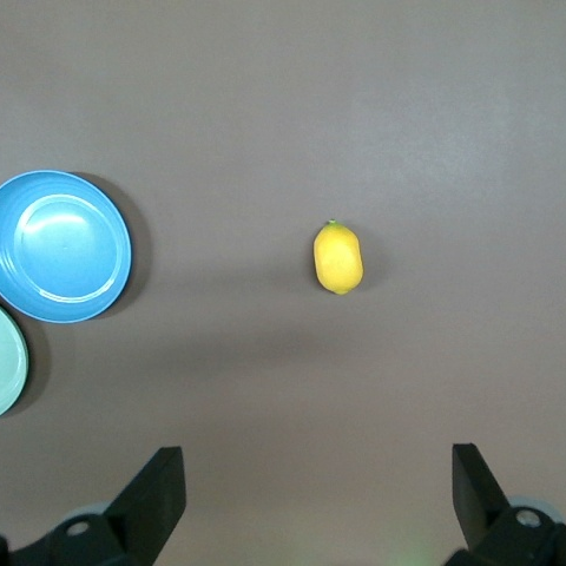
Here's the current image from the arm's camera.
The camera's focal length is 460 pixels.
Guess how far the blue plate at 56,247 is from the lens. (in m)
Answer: around 0.600 m
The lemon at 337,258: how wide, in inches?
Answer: around 2.3 in
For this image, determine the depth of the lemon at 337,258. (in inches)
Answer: around 21.6 in
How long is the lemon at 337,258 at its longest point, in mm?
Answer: around 93 mm
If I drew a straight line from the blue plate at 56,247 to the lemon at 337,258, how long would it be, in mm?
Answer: around 379 mm
